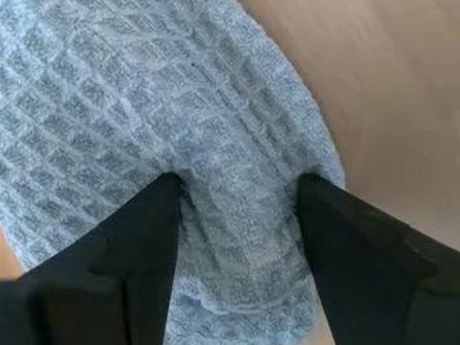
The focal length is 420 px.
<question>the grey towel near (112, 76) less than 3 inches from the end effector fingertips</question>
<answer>yes</answer>
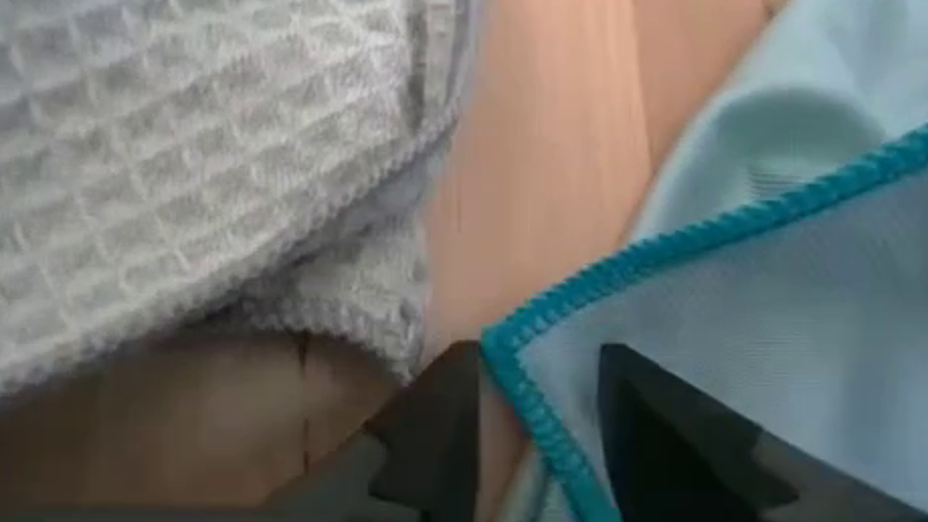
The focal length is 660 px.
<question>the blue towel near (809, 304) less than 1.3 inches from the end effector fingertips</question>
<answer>no</answer>
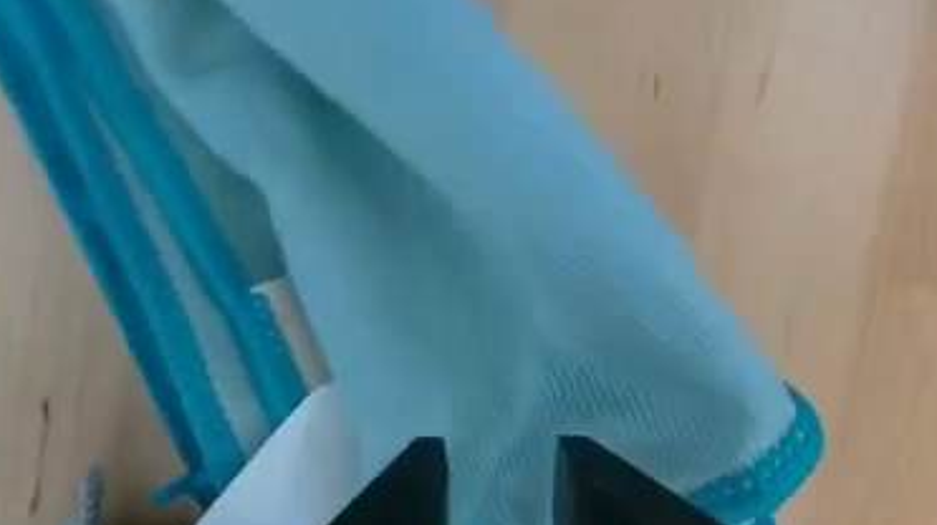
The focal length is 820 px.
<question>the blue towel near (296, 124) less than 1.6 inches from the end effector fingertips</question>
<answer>no</answer>
